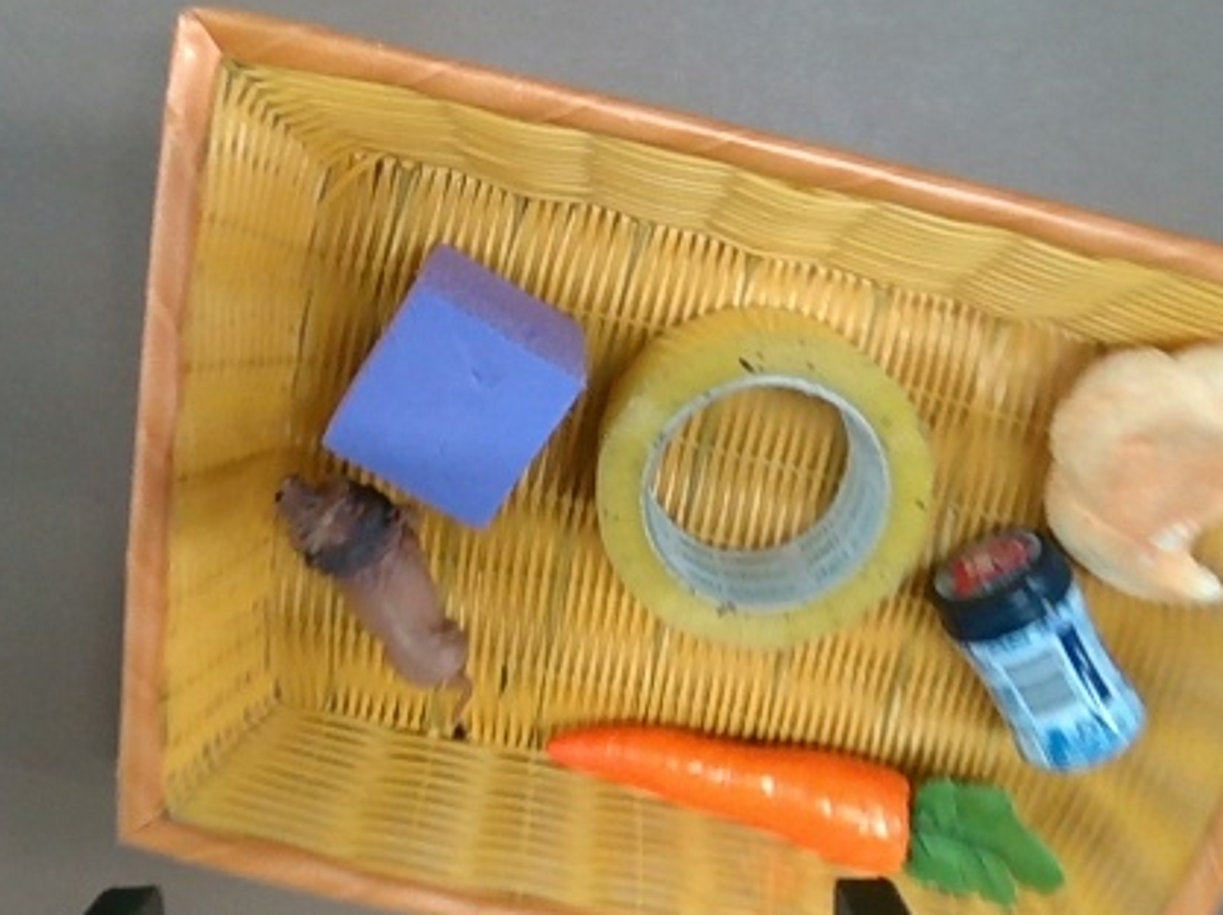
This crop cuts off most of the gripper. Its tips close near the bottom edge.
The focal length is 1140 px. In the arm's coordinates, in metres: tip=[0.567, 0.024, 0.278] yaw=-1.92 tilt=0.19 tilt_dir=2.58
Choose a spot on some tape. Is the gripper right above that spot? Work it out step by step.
Tape: at (796, 590)
Going straight down, the gripper lands at: (569, 432)
Error right in the image ~ 0.079 m
Error up in the image ~ -0.047 m
Image right, in the arm's axes = (cos(yaw), sin(yaw)) = (cos(-1.92), sin(-1.92)) = (-0.342, -0.940)
Image up, in the arm's axes = (-sin(yaw), cos(yaw)) = (0.940, -0.342)
Move = error right * image right + error up * image up = 0.079 * (-0.342, -0.940) + (-0.047) * (0.940, -0.342) = (-0.071, -0.058) m
New position = tip + move = (0.567, 0.024) + (-0.071, -0.058) = (0.496, -0.034) m
Length of the move = sqrt((-0.071)**2 + (-0.058)**2) = 0.092 m
Lined up (within 0.02 m)? 0.092 >= 0.02, so no
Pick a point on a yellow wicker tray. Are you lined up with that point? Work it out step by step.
Yellow wicker tray: at (327, 156)
Going straight down, the gripper lands at: (569, 432)
Error right in the image ~ -0.079 m
Error up in the image ~ 0.099 m
Image right, in the arm's axes = (cos(yaw), sin(yaw)) = (cos(-1.92), sin(-1.92)) = (-0.342, -0.940)
Image up, in the arm's axes = (-sin(yaw), cos(yaw)) = (0.940, -0.342)
Move = error right * image right + error up * image up = -0.079 * (-0.342, -0.940) + 0.099 * (0.940, -0.342) = (0.120, 0.040) m
New position = tip + move = (0.567, 0.024) + (0.120, 0.040) = (0.687, 0.064) m
Length of the move = sqrt(0.120**2 + 0.040**2) = 0.126 m
Lined up (within 0.02 m)? 0.126 >= 0.02, so no
